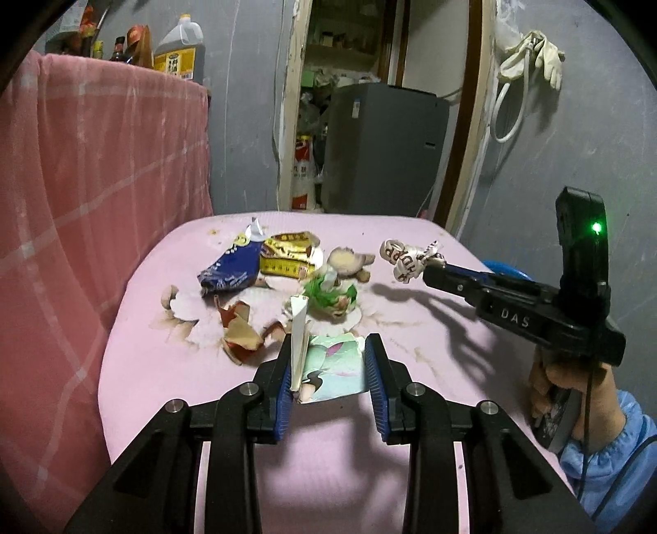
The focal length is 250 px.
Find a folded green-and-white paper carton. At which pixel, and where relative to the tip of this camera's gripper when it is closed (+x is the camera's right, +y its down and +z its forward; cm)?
[329, 362], offset (0.0, 0.5, -1.7)

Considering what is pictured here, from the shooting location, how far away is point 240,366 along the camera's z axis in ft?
0.513

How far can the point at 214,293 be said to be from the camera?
0.208 metres

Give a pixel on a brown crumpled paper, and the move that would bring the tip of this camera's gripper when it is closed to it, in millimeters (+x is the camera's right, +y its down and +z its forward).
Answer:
(242,333), offset (-58, 3, 30)

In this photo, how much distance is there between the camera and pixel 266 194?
2.387 feet

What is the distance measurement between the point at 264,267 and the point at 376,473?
0.679 feet

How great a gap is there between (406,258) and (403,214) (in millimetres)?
1222

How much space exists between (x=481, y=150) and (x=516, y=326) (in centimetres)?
97.0

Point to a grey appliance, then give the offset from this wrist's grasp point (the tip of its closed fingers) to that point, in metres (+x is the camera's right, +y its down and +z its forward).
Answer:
(378, 148), offset (0.229, -0.637, 0.927)

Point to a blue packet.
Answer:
[230, 271]

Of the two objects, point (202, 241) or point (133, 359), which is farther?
point (202, 241)

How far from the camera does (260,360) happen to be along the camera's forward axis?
0.162 m

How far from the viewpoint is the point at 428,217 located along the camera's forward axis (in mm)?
1246

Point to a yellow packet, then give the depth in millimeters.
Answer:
[288, 255], 258 millimeters

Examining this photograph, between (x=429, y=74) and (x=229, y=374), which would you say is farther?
(x=429, y=74)

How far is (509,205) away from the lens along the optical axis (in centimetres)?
78.4

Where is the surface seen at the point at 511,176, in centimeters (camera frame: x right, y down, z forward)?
(72.0, -40.0, 74.6)

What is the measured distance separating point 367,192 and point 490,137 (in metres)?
0.651

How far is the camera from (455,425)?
6.0 centimetres

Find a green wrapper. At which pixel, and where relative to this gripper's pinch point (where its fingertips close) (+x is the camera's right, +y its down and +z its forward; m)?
(329,296), offset (0.000, -0.020, 0.056)

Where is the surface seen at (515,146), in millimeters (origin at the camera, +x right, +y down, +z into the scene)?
(729, -510, 686)

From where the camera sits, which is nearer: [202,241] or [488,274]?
[488,274]

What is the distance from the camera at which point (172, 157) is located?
32.5 centimetres
